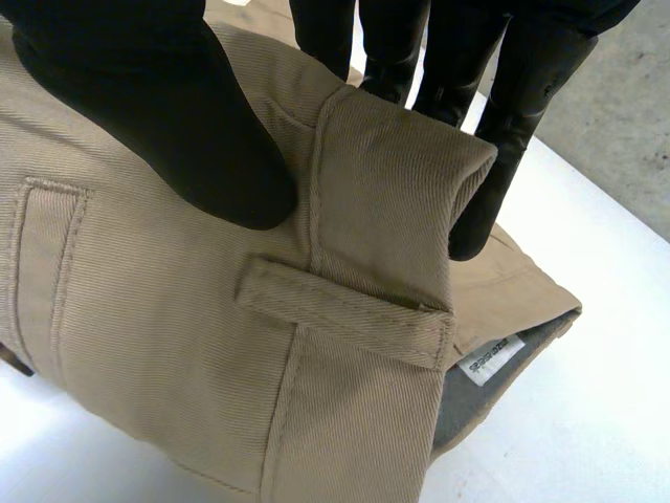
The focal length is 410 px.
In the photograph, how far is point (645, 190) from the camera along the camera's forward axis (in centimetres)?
57.4

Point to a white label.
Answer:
[491,359]

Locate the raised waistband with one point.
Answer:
(387, 200)
